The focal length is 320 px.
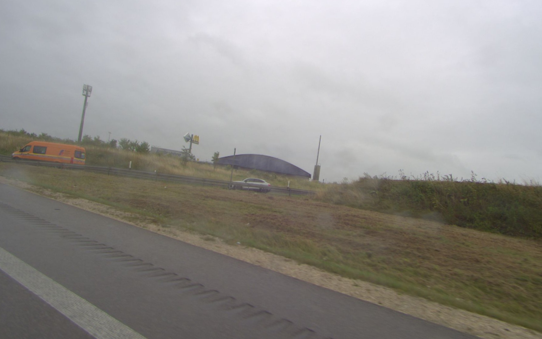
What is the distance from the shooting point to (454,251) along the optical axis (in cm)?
892

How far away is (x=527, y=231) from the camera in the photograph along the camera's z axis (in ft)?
58.6

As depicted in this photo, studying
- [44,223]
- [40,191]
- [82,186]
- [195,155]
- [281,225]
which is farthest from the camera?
[195,155]

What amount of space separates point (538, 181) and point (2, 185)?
2926cm

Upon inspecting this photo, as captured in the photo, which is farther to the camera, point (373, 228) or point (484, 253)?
point (373, 228)

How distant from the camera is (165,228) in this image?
8035 millimetres

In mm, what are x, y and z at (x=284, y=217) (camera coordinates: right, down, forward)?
(561, 1908, 13213)

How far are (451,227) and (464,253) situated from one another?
391 inches

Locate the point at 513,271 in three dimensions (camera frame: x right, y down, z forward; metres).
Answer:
(5.81, 2.36, 7.28)

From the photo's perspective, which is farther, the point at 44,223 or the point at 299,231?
the point at 299,231

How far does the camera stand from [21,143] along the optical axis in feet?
155

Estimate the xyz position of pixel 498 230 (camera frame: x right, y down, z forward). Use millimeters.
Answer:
(13566, 3472, 18262)

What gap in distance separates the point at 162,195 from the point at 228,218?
17.9 feet

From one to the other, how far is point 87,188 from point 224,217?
30.2 feet

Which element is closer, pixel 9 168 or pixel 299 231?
pixel 299 231

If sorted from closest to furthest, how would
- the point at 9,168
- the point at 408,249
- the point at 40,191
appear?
the point at 408,249, the point at 40,191, the point at 9,168

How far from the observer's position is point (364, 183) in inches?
1045

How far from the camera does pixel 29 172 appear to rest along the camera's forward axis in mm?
22222

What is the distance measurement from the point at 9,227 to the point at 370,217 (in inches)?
568

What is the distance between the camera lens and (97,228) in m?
6.97

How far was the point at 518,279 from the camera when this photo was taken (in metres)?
6.93

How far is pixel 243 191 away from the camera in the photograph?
89.0 ft

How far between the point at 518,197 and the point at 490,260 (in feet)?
52.3
